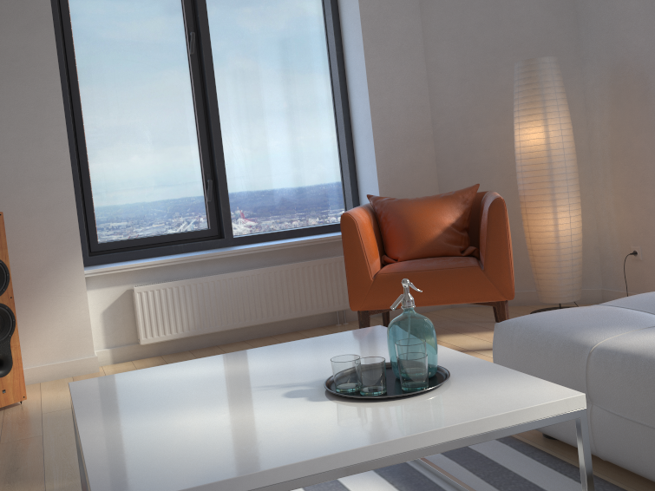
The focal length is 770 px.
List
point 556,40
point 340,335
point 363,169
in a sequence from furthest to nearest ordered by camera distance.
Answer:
point 363,169 > point 556,40 > point 340,335

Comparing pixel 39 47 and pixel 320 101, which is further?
pixel 320 101

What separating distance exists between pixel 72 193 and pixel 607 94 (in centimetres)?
325

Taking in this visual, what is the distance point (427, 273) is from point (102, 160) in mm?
2277

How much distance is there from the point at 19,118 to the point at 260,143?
165 cm

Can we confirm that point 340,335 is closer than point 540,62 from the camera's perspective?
Yes

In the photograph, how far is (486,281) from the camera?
13.2 ft

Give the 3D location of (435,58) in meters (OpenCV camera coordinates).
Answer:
(0.73, -1.27, 5.21)

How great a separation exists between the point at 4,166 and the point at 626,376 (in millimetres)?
3494

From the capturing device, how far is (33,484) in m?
2.82

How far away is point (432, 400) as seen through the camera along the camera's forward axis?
6.09ft

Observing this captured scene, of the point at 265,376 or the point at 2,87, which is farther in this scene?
the point at 2,87

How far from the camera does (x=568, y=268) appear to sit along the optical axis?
180 inches

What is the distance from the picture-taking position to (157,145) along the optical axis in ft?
16.6

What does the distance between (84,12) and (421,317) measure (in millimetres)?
3759

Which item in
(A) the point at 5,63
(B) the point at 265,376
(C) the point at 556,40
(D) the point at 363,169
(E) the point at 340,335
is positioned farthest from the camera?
(D) the point at 363,169

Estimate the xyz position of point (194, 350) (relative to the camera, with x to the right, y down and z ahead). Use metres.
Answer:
(-0.84, 0.66, 4.85)

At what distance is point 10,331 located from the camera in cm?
390

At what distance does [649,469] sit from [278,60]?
153 inches

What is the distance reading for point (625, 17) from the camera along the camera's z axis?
4452 millimetres

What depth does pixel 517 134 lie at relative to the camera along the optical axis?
4614 mm

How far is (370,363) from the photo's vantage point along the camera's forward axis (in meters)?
1.99

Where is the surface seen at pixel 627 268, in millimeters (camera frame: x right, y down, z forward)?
(1815, 136, 4749)
